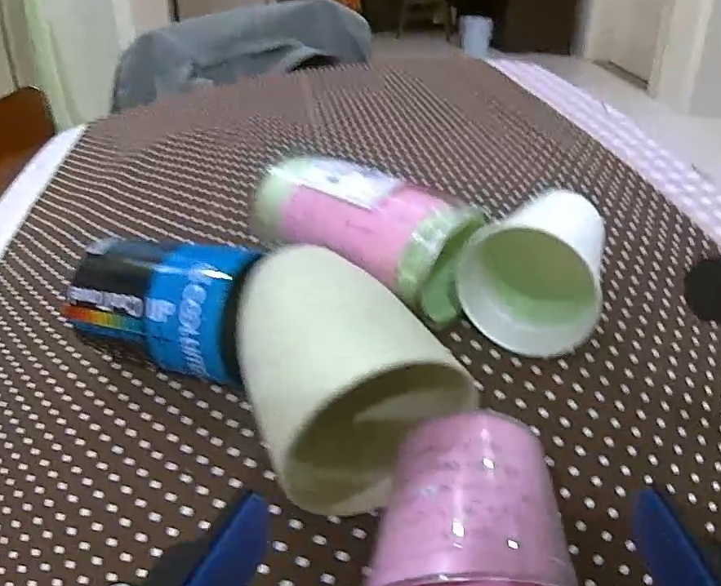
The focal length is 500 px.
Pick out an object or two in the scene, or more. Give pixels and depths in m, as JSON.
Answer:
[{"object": "dotted counter", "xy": [688, 463], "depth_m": 0.187}]

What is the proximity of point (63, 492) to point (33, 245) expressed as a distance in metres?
0.282

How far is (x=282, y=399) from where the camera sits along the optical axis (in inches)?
6.34

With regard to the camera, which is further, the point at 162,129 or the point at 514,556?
the point at 162,129

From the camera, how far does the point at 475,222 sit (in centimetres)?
24.5

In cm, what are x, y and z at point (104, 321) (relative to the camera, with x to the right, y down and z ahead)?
(-12.9, 1.0, 23.0)

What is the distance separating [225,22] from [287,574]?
3.164 ft

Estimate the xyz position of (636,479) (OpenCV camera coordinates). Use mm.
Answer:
(121, 81, 187)

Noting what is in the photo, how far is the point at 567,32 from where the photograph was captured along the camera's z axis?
11.471 feet

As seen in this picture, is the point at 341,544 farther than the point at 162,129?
No

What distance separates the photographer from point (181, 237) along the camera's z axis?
14.49 inches

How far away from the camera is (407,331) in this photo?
17.5cm

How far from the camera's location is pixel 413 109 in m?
0.531

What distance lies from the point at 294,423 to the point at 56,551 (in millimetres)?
153

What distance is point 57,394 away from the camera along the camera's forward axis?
256mm

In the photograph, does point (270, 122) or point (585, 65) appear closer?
point (270, 122)

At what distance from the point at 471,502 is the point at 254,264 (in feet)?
0.485

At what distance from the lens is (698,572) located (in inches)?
2.53
